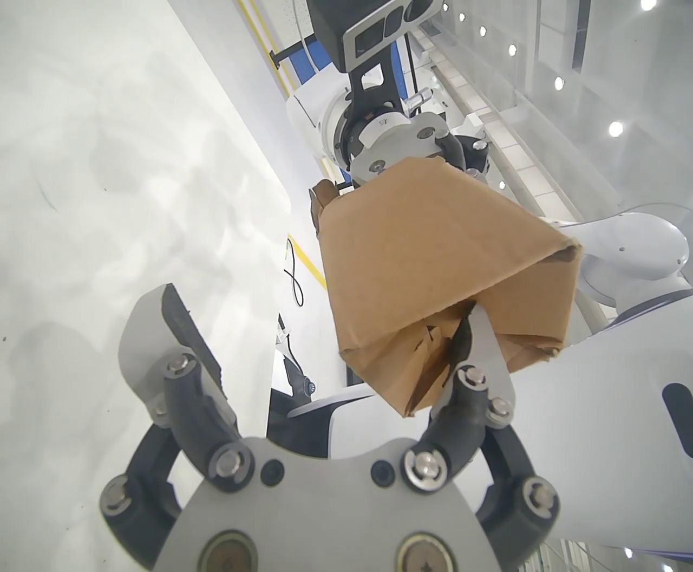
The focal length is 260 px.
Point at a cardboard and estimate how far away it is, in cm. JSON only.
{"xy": [424, 239], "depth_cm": 10.2}
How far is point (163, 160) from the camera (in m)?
0.266
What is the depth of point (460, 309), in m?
0.115
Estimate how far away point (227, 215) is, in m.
0.355
